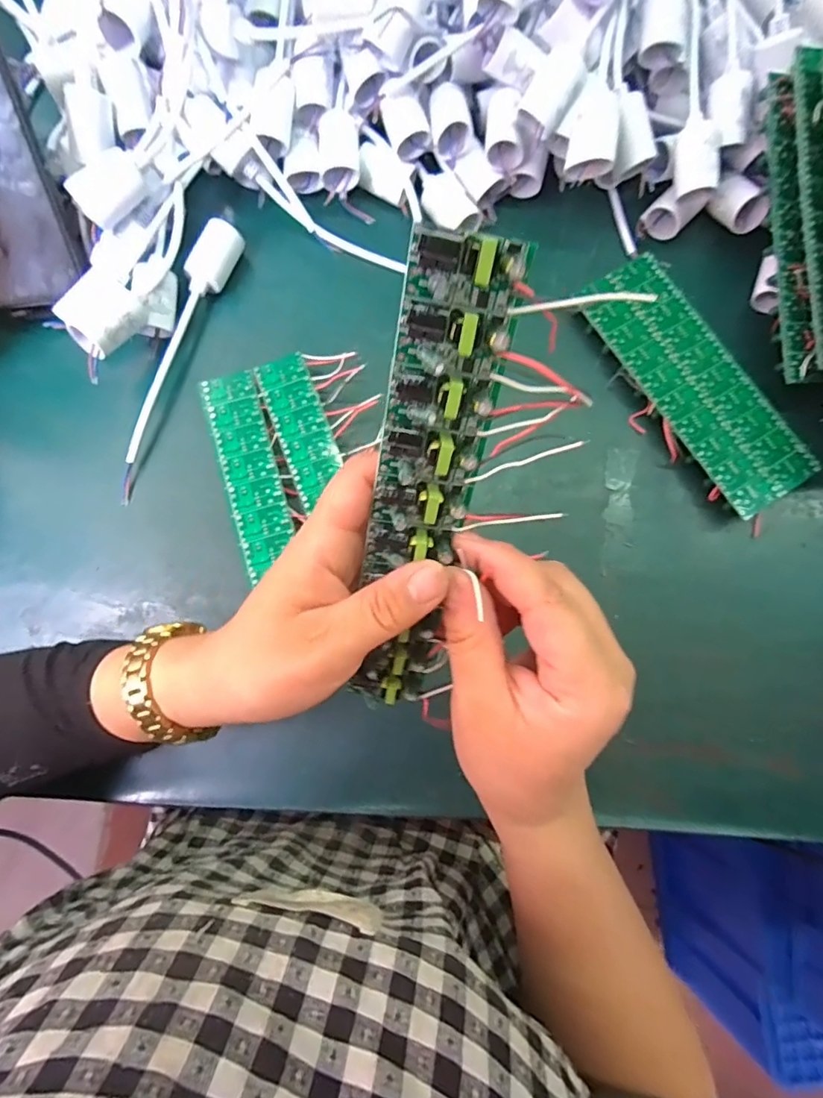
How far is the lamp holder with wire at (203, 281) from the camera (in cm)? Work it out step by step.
Edge pixels: (242, 235), (124, 494)
Actual size ~ 20.5 cm
Size in pixels = sqrt((242 - 124)**2 + (494 - 235)**2) = 285 px
Focal length ~ 520 px
Depth = focal length * actual size / size in pixels = 520 * 20.5 / 285 = 37.4 cm
